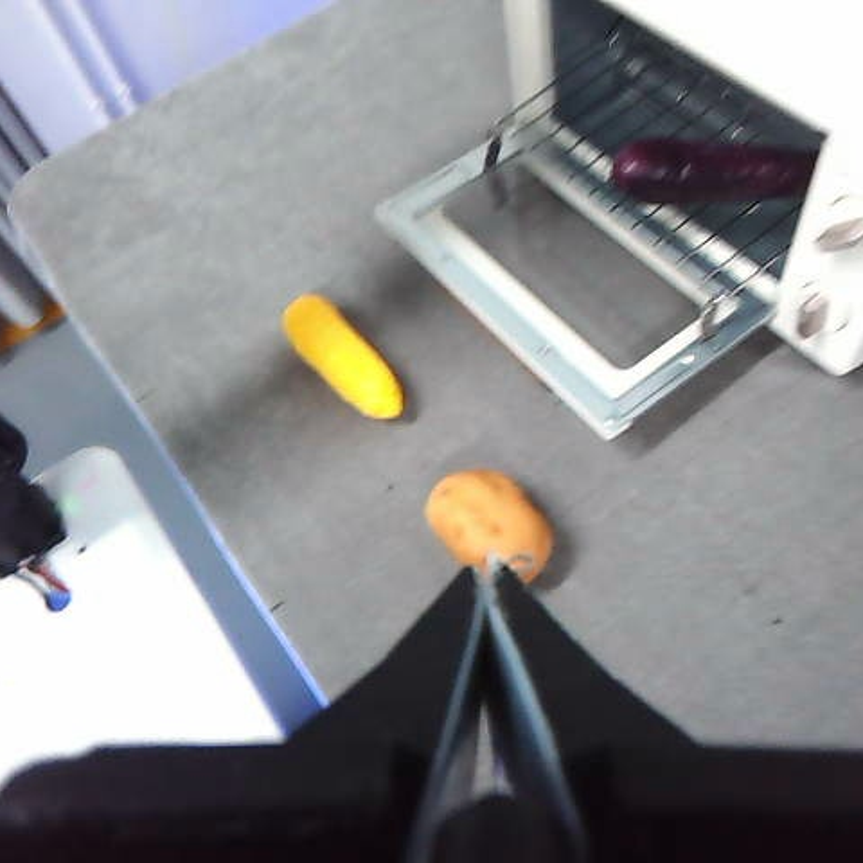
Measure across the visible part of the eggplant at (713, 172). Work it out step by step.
Actual size ≈ 3.8 cm
Endpoints: (713, 142), (713, 200)
Apparent size = 200 - 142 = 58 px
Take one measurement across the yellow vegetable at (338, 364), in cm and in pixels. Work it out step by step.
Actual size ≈ 4.4 cm
Endpoints: (323, 379), (366, 340)
Apparent size = sqrt((366 - 323)^2 + (379 - 340)^2) = 58 px
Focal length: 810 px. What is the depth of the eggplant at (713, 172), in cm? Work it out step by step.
Depth = focal length * actual size / apparent size = 810 * 3.8 / 58 = 53.1 cm
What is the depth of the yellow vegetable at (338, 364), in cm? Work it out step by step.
Depth = focal length * actual size / apparent size = 810 * 4.4 / 58 = 61.4 cm
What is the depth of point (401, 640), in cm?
10.1
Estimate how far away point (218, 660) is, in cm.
54.4
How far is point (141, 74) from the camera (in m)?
1.45
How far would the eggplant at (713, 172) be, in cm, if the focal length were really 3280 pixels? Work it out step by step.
Depth = focal length * actual size / apparent size = 3280 * 3.8 / 58 = 214.9 cm
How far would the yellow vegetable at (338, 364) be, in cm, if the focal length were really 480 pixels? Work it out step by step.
Depth = focal length * actual size / apparent size = 480 * 4.4 / 58 = 36.4 cm
